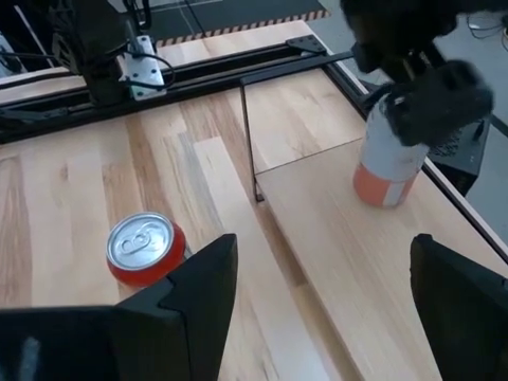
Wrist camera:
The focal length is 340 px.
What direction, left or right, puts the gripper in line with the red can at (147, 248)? left
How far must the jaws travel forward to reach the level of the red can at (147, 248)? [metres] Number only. 0.150
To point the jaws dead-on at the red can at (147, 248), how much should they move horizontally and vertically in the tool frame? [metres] 0.131 left and 0.086 down
